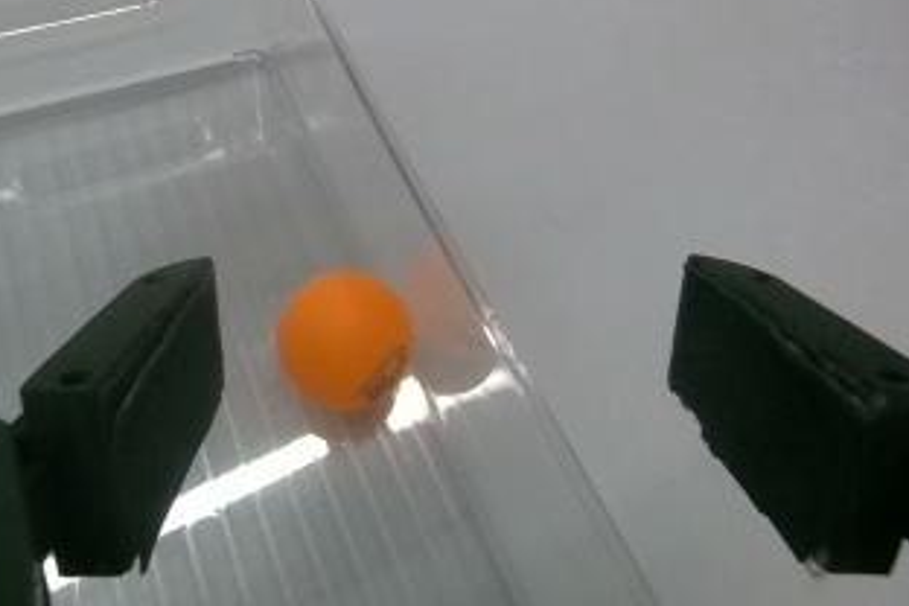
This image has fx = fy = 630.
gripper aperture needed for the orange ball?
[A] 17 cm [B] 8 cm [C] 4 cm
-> [C]
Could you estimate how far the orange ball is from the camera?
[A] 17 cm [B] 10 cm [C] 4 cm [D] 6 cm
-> [A]
